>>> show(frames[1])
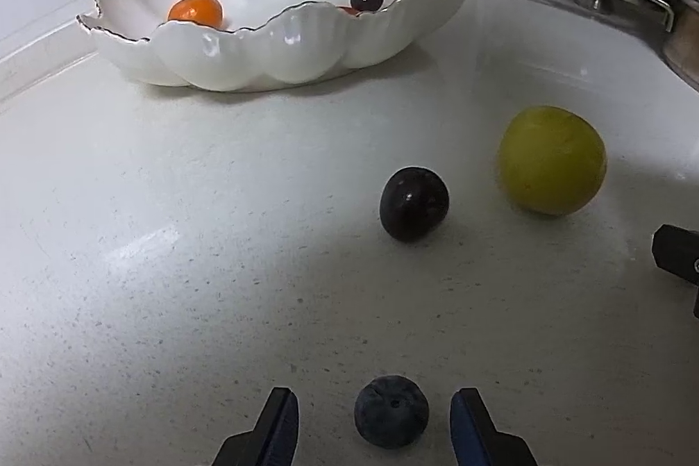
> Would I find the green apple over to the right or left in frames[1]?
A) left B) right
B
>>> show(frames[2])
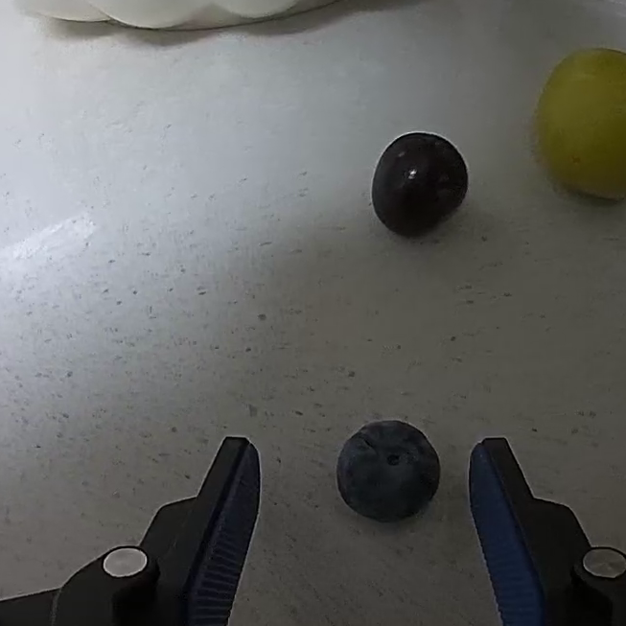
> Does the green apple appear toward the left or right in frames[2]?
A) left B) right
B
